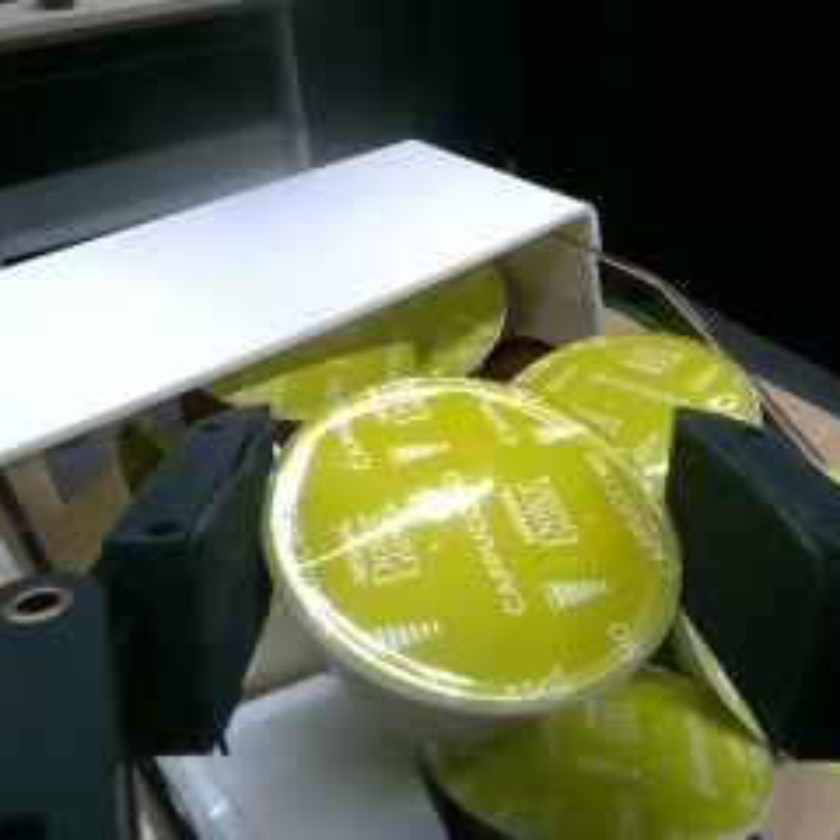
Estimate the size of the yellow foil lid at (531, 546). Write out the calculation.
Physical size ≈ 4.7 cm
Edges: (267, 546), (677, 546)
Apparent size = 677 - 267 = 410 px
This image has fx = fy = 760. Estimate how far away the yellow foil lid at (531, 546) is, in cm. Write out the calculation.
Depth = focal length * physical size / apparent size = 760 * 4.7 / 410 = 8.7 cm
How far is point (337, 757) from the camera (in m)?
0.106
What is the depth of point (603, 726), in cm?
11.7
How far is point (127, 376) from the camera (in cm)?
12.6
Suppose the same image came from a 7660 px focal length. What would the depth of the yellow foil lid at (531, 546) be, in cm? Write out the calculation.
Depth = focal length * physical size / apparent size = 7660 * 4.7 / 410 = 87.8 cm
